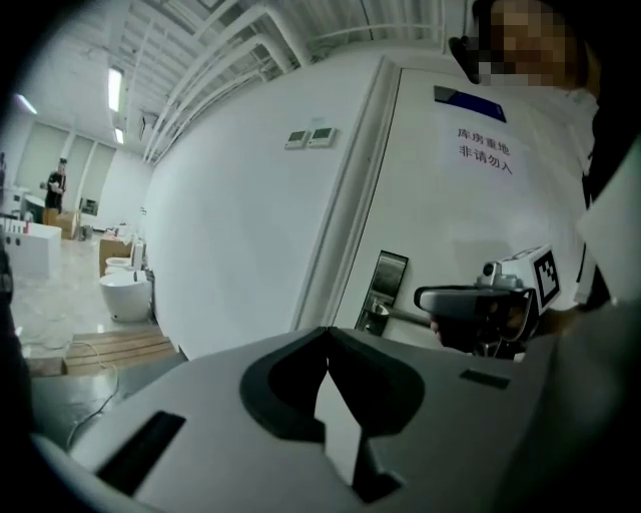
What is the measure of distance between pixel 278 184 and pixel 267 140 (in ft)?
0.940

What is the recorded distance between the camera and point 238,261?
1.815 ft

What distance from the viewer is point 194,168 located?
91.4 centimetres

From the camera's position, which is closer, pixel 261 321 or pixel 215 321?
pixel 261 321

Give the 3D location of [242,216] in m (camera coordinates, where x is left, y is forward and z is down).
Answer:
(0.327, 0.566, -0.160)

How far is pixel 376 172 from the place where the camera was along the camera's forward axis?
1.252ft

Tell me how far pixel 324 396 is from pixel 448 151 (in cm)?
83.6

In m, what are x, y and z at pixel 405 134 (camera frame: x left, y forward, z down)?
(-0.251, 0.353, -0.371)

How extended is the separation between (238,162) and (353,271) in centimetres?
75.6

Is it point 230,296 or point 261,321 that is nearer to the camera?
point 261,321

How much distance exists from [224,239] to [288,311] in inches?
17.53

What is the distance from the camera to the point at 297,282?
0.433 metres

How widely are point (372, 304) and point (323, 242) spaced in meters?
0.201

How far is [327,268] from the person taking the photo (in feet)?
1.300

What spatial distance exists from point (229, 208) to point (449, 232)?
0.813m

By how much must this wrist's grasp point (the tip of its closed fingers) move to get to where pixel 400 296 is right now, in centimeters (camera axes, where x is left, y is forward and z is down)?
(-18.2, 23.2, 4.5)

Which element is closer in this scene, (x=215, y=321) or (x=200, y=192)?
(x=215, y=321)

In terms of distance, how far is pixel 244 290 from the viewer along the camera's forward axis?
52.8 cm

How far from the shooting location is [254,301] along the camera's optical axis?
50.2 cm

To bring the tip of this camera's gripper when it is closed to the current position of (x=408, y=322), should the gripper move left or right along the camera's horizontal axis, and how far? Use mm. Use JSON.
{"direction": "right", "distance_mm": 185}

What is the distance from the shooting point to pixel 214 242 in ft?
2.100

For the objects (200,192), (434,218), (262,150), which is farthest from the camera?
(200,192)

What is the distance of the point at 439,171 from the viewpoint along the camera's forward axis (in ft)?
1.036

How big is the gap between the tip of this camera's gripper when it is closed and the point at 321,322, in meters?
0.324

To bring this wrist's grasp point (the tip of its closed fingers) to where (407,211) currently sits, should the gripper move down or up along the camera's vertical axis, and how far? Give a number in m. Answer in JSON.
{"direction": "up", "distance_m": 0.166}

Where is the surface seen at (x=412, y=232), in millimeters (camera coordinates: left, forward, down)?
(-222, 342, -58)

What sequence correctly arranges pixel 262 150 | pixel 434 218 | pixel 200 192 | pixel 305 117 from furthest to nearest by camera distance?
pixel 200 192 → pixel 262 150 → pixel 305 117 → pixel 434 218
